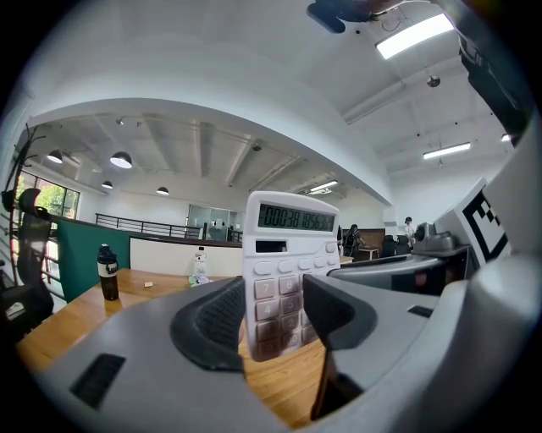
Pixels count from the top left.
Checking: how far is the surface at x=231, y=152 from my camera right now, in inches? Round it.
150 inches
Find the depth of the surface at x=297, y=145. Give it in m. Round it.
1.38 meters
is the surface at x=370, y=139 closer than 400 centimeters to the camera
yes
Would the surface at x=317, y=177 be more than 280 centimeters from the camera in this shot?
yes
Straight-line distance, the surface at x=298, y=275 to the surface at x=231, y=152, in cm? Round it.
443 centimeters
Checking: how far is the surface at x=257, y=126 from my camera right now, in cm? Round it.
112 centimeters
